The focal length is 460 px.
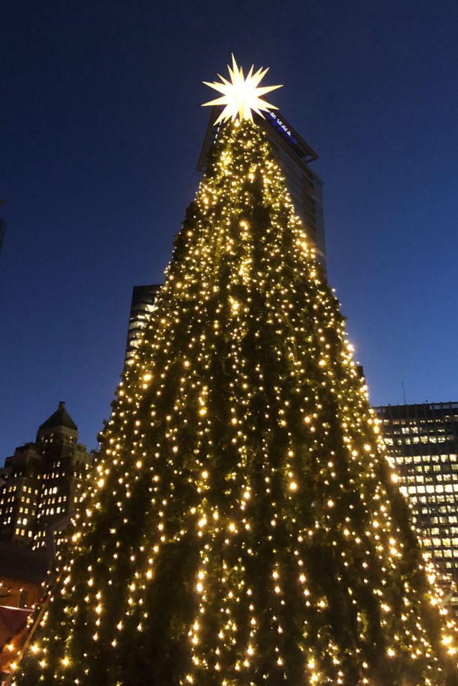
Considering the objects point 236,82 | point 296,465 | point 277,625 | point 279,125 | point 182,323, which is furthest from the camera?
point 279,125

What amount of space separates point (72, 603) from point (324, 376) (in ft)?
11.1

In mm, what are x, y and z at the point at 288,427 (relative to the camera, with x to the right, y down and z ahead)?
(609, 865, 4648)

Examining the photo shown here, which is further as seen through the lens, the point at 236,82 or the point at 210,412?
the point at 236,82

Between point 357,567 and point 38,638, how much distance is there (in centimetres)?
290

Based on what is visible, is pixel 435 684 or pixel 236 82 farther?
pixel 236 82

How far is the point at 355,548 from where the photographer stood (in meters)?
4.18

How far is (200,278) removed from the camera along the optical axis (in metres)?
6.12

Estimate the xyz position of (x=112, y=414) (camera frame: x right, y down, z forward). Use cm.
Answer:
(-144, 88, 561)

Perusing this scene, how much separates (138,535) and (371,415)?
9.73ft

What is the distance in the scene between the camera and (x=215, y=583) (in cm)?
397

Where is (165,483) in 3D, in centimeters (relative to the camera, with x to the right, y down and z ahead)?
(-62, 137, 446)

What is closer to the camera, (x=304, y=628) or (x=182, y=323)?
(x=304, y=628)

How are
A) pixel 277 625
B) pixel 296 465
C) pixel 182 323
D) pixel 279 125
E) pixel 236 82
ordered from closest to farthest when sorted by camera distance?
pixel 277 625 → pixel 296 465 → pixel 182 323 → pixel 236 82 → pixel 279 125

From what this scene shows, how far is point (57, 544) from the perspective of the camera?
16.9 ft

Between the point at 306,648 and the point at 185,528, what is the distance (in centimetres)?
137

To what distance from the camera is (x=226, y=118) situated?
27.9ft

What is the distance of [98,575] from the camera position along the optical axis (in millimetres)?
4195

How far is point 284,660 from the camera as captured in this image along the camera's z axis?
3.53m

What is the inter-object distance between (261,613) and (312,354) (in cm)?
277

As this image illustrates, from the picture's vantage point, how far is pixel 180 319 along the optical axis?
5629 millimetres

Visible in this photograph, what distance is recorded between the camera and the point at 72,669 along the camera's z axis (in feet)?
12.1

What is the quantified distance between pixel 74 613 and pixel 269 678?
180 cm
